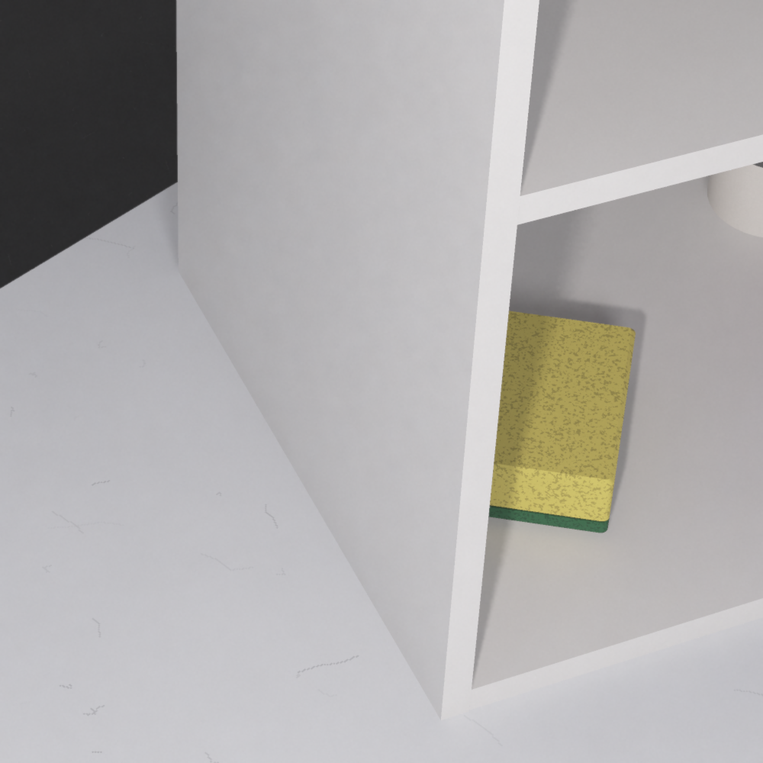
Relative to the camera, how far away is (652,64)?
100.6 cm

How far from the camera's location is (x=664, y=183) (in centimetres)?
97.5

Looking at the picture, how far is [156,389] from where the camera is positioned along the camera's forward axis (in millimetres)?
1255

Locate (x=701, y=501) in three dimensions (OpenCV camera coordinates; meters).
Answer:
(0.134, 0.050, 1.201)

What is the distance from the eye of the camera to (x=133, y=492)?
1208 mm

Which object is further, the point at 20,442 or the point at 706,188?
the point at 706,188

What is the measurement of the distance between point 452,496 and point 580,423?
0.156 metres

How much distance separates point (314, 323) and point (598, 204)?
24.2 cm

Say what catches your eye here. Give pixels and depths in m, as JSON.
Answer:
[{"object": "sponge", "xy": [560, 421], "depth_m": 1.189}]

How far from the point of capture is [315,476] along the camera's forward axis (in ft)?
3.925

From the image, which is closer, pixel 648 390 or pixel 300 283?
pixel 300 283

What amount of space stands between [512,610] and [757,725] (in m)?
0.107

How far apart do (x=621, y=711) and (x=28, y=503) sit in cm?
26.5

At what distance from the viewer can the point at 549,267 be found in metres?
1.307

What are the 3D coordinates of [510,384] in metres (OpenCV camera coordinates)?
(0.054, 0.001, 1.204)

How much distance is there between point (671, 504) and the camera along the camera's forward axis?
119.9cm

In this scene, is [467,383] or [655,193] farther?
[655,193]

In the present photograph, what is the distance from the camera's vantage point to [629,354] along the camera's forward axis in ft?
4.010
